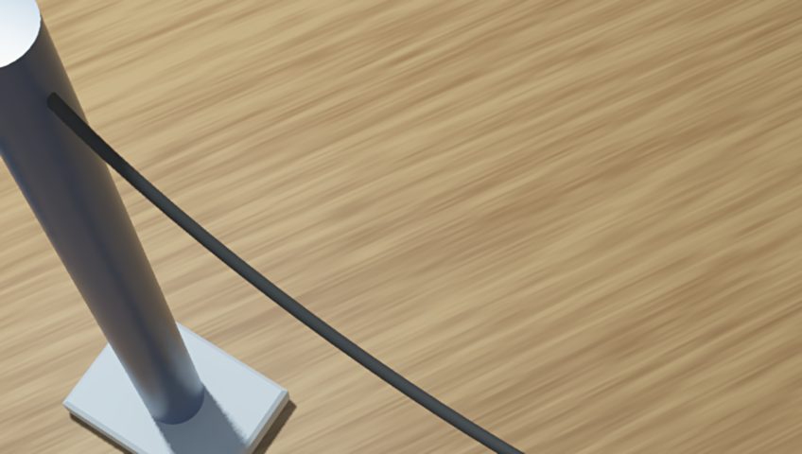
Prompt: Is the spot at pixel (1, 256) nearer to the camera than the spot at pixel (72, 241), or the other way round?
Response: The spot at pixel (72, 241).

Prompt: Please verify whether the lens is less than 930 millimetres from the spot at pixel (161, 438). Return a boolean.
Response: True

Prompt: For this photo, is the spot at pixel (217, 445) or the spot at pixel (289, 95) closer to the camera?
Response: The spot at pixel (217, 445).

